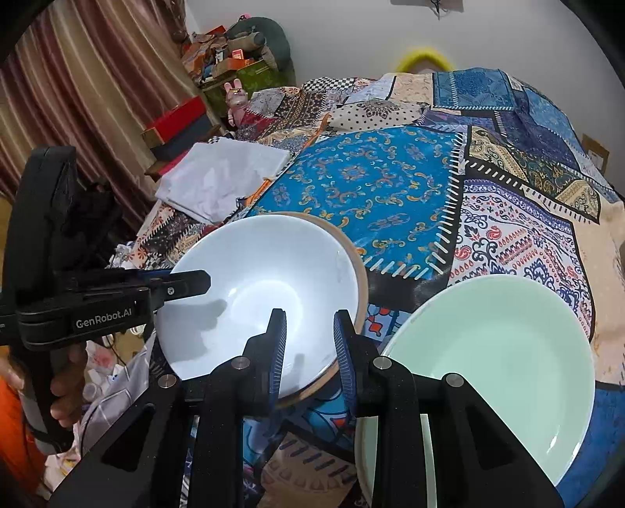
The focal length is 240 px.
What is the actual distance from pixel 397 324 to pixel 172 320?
0.537 ft

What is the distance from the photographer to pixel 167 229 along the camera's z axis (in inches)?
24.28

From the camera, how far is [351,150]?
0.305 m

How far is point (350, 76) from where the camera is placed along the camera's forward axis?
1227 mm

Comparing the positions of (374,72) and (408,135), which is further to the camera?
(374,72)

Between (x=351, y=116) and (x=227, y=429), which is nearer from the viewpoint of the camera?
(x=227, y=429)

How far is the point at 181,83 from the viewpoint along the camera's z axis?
1.126 metres

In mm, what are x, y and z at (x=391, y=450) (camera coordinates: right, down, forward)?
(20, 45, 41)

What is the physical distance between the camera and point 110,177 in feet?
3.493

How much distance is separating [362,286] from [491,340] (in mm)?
102

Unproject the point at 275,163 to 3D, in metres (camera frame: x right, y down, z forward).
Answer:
(-0.077, -0.244, 0.577)

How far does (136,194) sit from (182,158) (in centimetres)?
85.4

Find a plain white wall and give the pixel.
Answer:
(351, 35)

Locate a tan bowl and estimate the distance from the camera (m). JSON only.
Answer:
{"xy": [361, 281], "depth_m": 0.139}

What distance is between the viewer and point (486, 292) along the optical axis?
0.425 ft

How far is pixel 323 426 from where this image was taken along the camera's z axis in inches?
5.25

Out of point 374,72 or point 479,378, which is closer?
point 479,378

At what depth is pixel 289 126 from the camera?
77.6 cm

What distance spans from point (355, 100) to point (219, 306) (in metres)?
0.658
